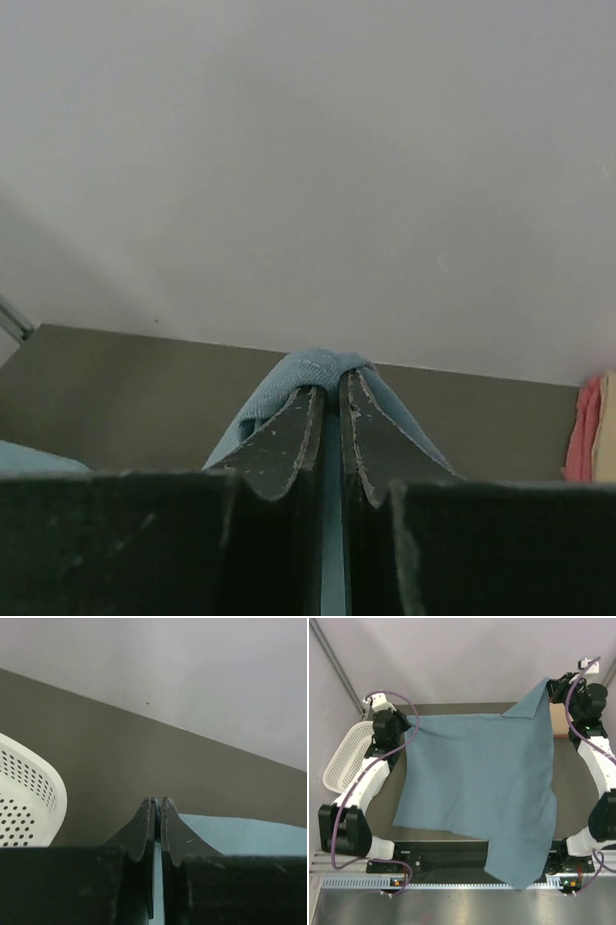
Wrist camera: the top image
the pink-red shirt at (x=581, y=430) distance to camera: 45cm
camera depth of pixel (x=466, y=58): 32cm
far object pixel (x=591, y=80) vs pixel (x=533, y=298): Pixel (x=533, y=298)
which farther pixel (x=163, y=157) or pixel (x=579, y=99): Pixel (x=163, y=157)
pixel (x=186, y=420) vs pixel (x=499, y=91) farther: Pixel (x=186, y=420)
